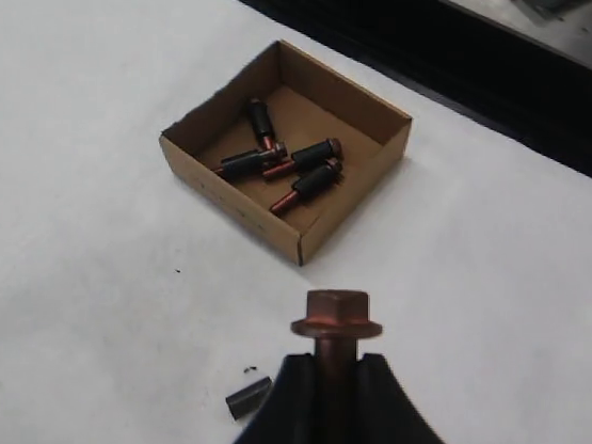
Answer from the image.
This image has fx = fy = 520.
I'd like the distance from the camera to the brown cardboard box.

40.2 cm

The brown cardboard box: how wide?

15.7 cm

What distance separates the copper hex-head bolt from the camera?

10.8 cm

